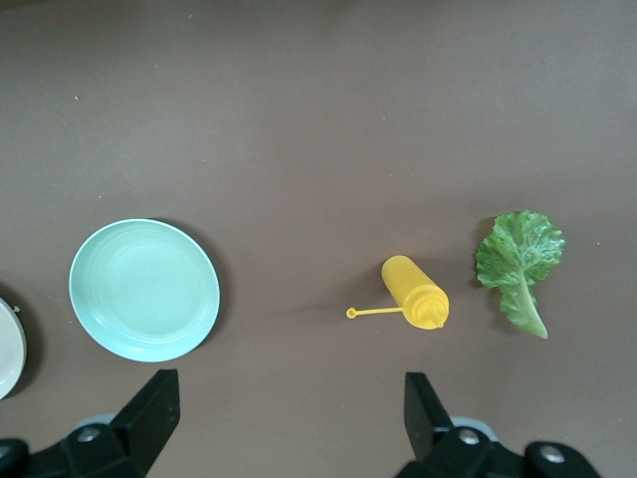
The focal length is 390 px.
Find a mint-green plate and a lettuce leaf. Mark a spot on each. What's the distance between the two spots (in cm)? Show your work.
Mint-green plate: at (142, 281), depth ≈ 52.5 cm
Lettuce leaf: at (519, 254), depth ≈ 50.7 cm
Gap in the image plane ≈ 50.7 cm
Depth gap = 52.5 − 50.7 = 1.8 cm
Straight-line distance = √(gap in the image plane² + depth gap²) = √(50.7² + 1.8²) = 50.7 cm
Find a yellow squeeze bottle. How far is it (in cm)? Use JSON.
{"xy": [423, 303], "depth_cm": 38.5}
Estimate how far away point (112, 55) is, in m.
0.474
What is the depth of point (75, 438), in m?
0.103
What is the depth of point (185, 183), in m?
0.505
